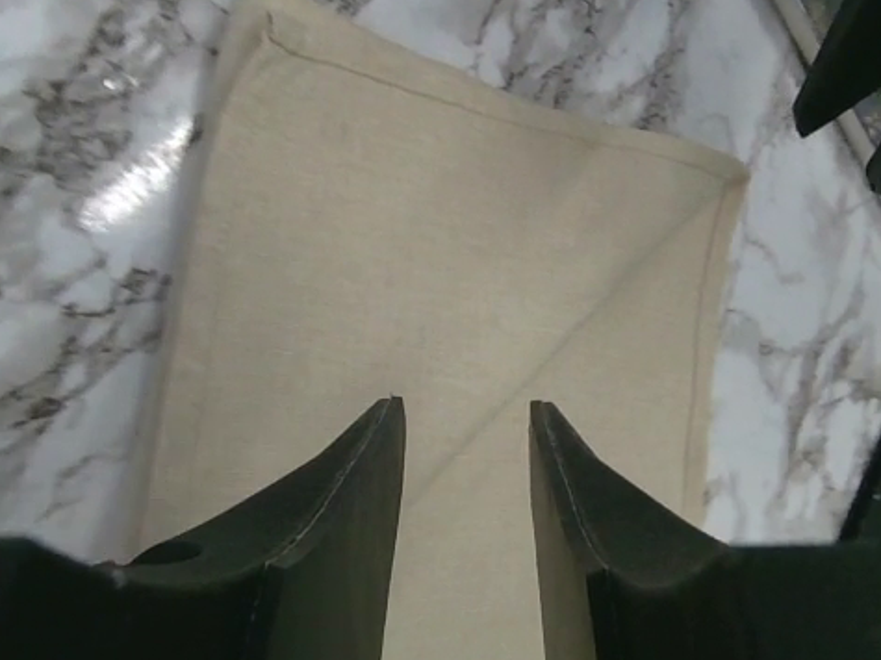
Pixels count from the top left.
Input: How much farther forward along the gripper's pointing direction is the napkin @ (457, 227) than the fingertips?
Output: Approximately 12.1 cm.
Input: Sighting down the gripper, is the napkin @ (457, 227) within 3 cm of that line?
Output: Nope.
